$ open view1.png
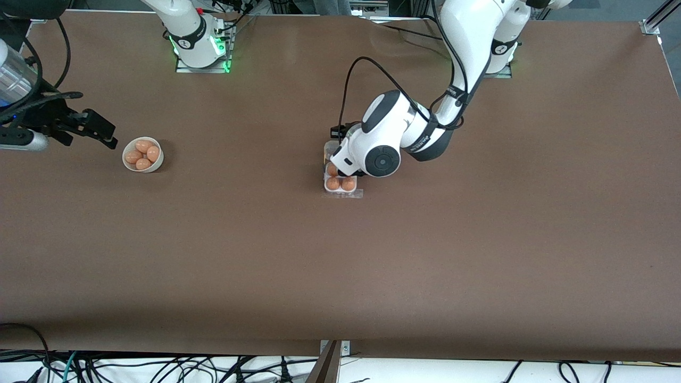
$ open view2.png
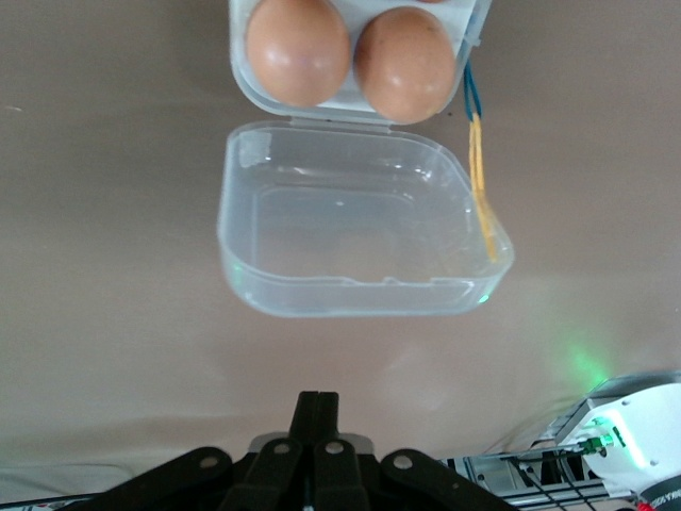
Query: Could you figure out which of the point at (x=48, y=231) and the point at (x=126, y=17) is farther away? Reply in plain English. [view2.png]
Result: Farther: the point at (x=48, y=231)
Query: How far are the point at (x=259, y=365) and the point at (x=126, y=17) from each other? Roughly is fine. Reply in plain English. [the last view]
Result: Close to 31 cm.
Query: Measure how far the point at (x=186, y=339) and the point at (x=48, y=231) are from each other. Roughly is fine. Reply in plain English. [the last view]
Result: Around 14 cm.
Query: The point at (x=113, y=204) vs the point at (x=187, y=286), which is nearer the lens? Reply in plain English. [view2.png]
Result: Going with the point at (x=113, y=204).
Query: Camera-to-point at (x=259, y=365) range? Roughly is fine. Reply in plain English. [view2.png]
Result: Depth: 41 cm.
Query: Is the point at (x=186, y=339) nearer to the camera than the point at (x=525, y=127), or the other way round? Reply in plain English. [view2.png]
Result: The point at (x=525, y=127) is nearer the lens.
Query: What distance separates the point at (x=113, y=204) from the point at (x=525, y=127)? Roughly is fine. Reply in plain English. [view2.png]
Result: Straight line: 26 cm.
